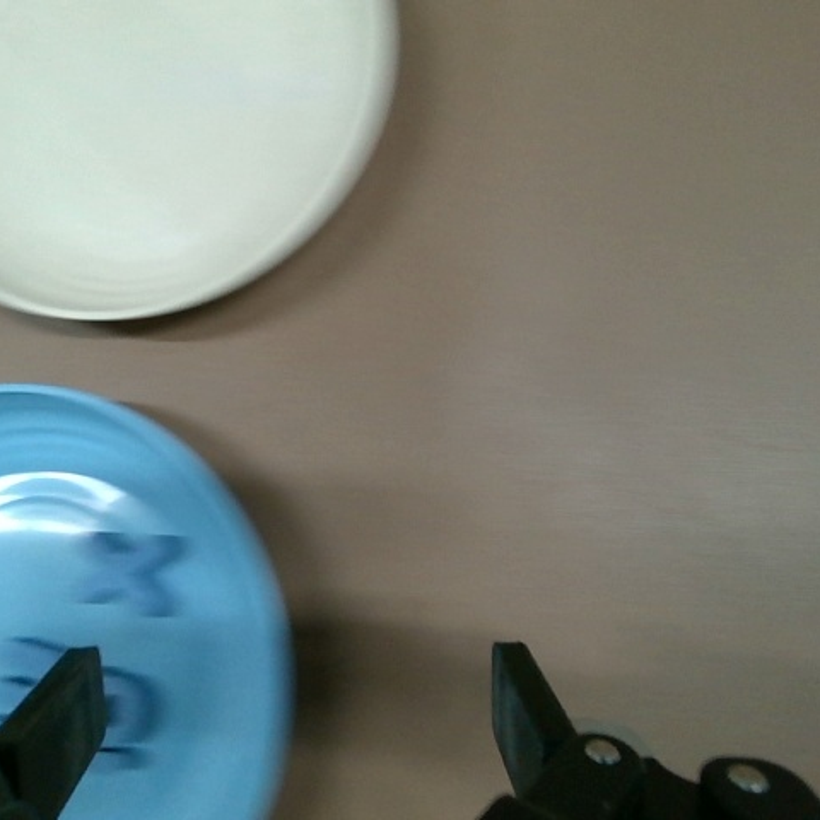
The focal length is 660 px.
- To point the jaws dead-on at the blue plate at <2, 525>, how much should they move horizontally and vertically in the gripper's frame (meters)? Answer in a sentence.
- That's 0.115 m to the left and 0.008 m up.
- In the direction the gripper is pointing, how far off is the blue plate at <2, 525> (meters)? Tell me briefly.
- 0.083 m more.
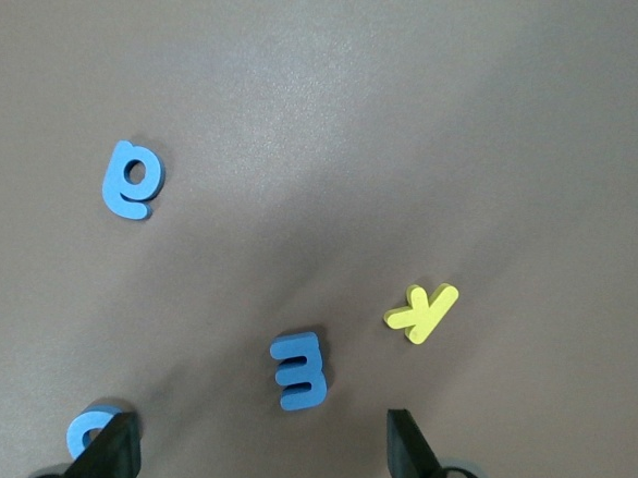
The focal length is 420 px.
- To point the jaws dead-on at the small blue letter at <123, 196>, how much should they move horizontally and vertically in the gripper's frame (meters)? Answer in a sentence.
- That's 0.066 m to the left and 0.086 m up.
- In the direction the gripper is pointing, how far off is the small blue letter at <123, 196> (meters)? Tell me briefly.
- 0.039 m more.
